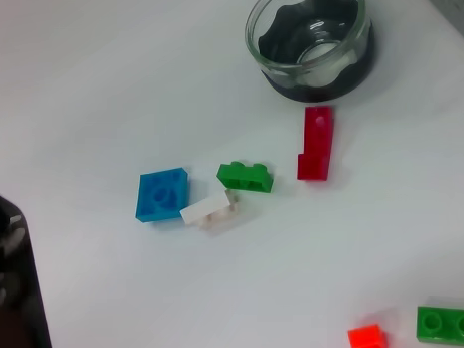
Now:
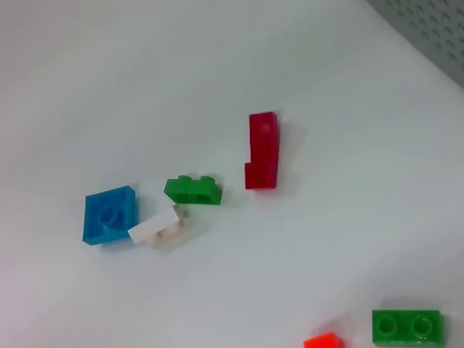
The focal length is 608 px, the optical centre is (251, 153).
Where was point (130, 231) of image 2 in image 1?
[182, 212]
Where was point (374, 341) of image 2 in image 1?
[418, 336]
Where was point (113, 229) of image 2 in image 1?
[165, 209]
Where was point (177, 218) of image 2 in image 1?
[229, 203]
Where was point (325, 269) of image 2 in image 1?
[372, 262]
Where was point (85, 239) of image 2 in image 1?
[137, 216]
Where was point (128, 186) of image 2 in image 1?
[181, 168]
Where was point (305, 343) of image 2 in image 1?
[349, 332]
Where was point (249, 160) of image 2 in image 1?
[302, 151]
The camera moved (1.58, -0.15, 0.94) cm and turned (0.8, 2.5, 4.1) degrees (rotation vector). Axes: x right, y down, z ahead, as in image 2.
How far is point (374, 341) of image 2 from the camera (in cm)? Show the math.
Same point in image 1: (418, 336)
Lens distortion: small
Without the rotation = (418, 336) rotated by (-0.8, -2.5, -4.1) degrees = (403, 332)
Shift in x = 403 - 374 = 29 px
Pixels from centre = 403 - 251 = 152 px
Depth = (focal length * move right - pixels from centre * move ahead) / shift = (608 * 1.58 - 152 * 0.94) / 29 = (960.64 - 142.88) / 29 = 817.76 / 29 = 28.2 cm
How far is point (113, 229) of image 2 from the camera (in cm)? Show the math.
Same point in image 1: (165, 209)
Lens distortion: small
Without the rotation = (165, 209) rotated by (-0.8, -2.5, -4.1) degrees = (142, 225)
Shift in x = 142 - 113 = 29 px
Pixels from centre = 142 - 251 = -109 px
Depth = (focal length * move right - pixels from centre * move ahead) / shift = (608 * 1.58 - (-109) * 0.94) / 29 = (960.64 - (-102.46)) / 29 = 1063.1 / 29 = 36.7 cm
